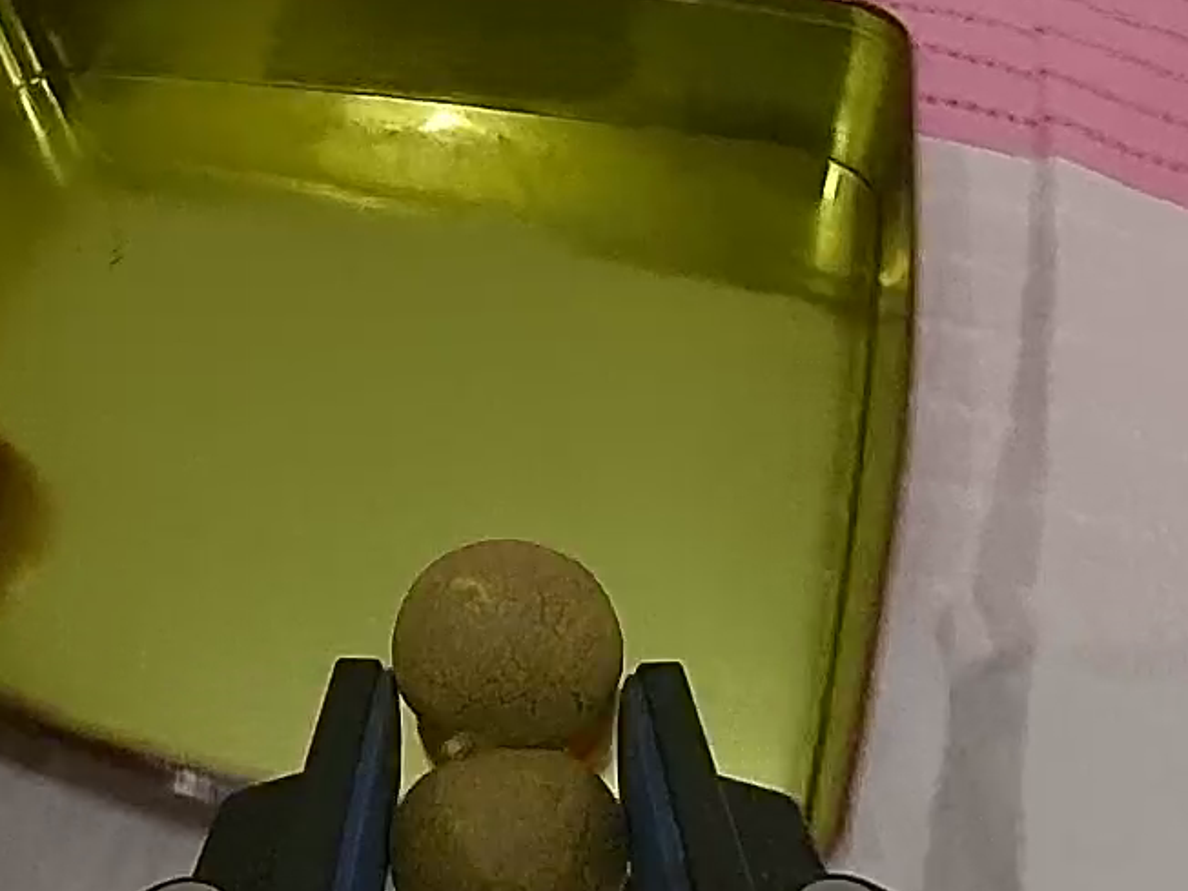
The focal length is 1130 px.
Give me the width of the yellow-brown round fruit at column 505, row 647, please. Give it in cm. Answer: 2.4 centimeters
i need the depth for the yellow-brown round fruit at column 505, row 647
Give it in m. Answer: 0.113 meters
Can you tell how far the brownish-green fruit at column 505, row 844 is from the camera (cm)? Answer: 10.4 centimeters
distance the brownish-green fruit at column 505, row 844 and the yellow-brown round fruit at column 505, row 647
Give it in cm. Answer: 2.0 centimeters
